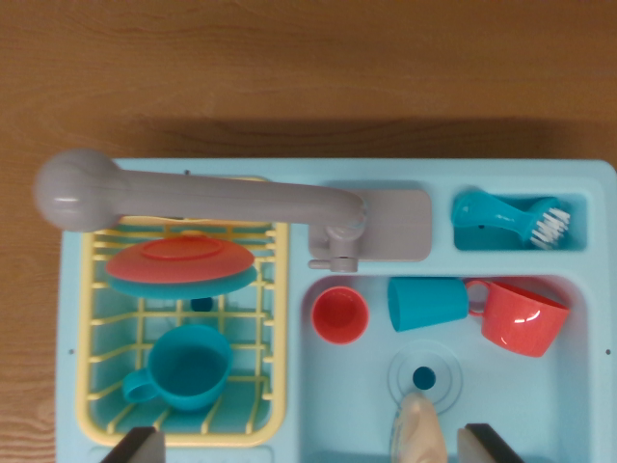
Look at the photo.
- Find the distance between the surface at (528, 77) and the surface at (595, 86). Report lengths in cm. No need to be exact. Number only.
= 6
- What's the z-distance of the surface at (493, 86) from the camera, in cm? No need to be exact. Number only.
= 52
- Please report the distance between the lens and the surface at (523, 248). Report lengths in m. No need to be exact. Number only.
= 0.43
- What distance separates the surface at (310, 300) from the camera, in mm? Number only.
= 426
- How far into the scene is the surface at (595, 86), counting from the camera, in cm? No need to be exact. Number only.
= 52
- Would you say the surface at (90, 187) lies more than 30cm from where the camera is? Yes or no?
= no
